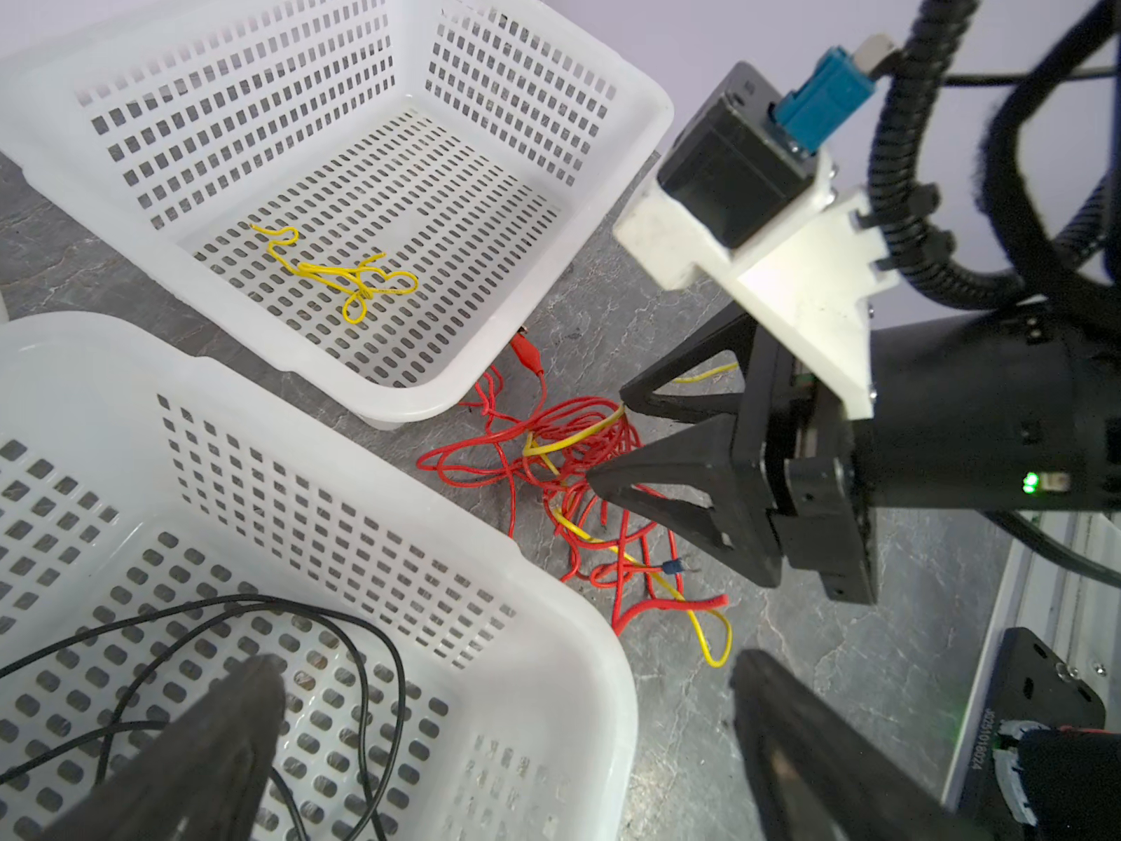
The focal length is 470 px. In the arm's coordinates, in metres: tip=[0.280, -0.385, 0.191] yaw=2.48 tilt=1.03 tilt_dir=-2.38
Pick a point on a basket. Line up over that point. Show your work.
Basket: pixel (80, 480)
Where the gripper would land: (414, 706)
Offset right in the picture ≈ -0.156 m
Offset up in the picture ≈ 0.080 m
Picture right, in the arm's axes = (cos(yaw), sin(yaw)) = (cos(2.48), sin(2.48)) = (-0.789, 0.614)
Picture up, in the arm's axes = (-sin(yaw), cos(yaw)) = (-0.614, -0.789)
Move = offset right × picture right + offset up × picture up = -0.156 × (-0.789, 0.614) + 0.080 × (-0.614, -0.789) = (0.074, -0.159) m
Goal = tip + move = (0.280, -0.385) + (0.074, -0.159) = (0.354, -0.544) m
Length of the move = √(0.074² + (-0.159)²) = 0.175 m
Already lined up (within 0.02 m)? 0.175 ≥ 0.02, so no
